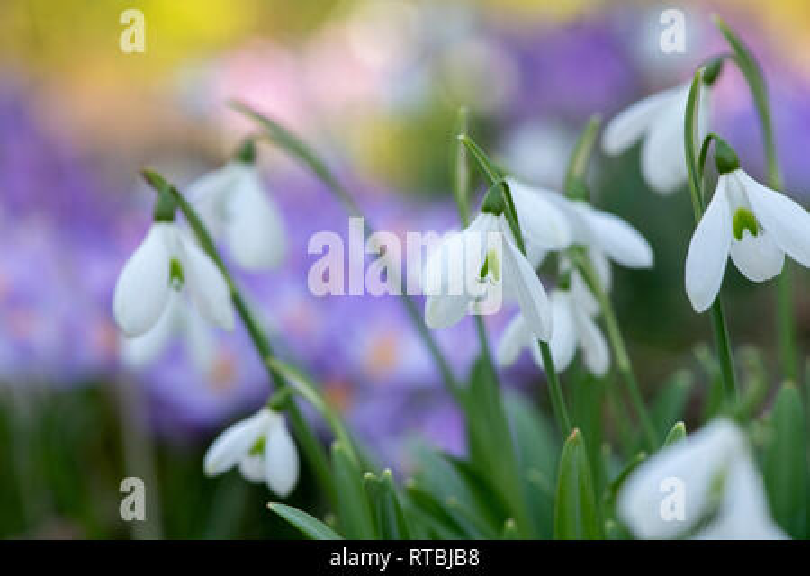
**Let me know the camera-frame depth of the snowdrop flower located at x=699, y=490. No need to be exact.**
About 26 centimeters

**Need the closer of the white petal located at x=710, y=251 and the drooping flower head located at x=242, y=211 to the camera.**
The white petal

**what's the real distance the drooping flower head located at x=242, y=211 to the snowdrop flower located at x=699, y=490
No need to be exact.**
About 16 centimeters

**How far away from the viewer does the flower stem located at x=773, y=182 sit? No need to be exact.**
About 40 centimeters

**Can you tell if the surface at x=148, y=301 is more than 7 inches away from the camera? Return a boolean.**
True

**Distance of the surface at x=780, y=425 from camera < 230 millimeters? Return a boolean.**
False

